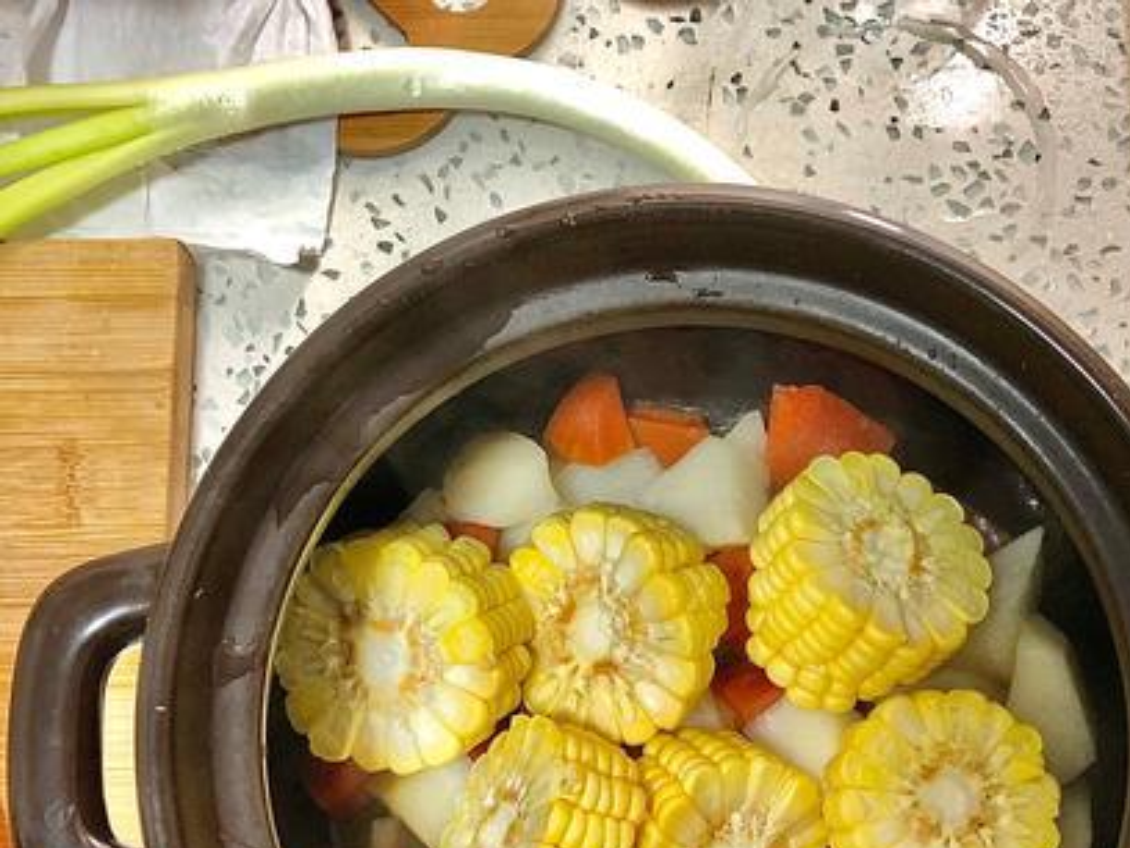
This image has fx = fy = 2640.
Q1. Any idea how wide the corn cob segment seen at x=402, y=649 is (m)? No need to be exact. Return JSON.
A1. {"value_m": 0.05}

